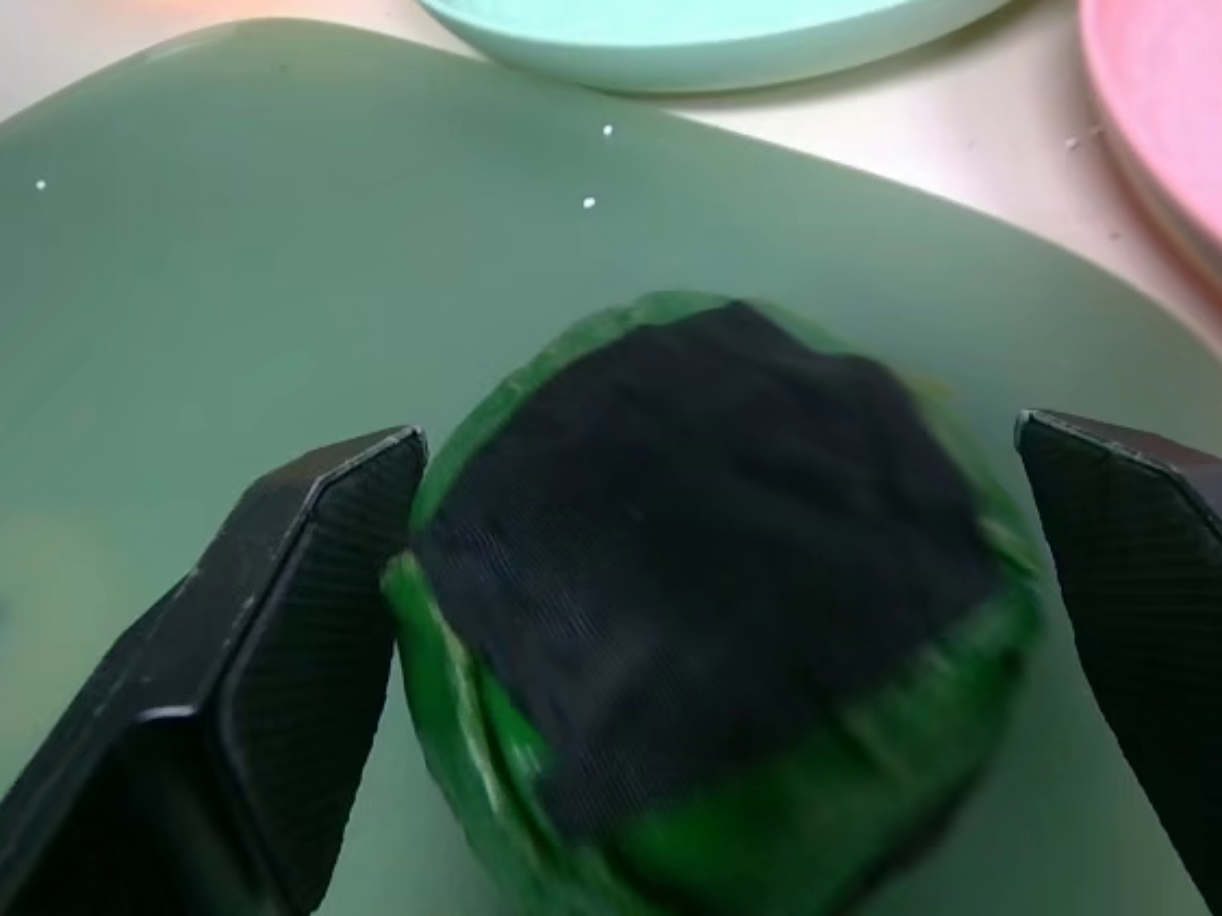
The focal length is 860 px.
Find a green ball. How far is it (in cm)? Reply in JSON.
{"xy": [713, 593], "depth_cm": 6.9}
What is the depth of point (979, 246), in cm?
14.6
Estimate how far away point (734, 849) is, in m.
0.063
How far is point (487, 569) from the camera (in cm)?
7.3
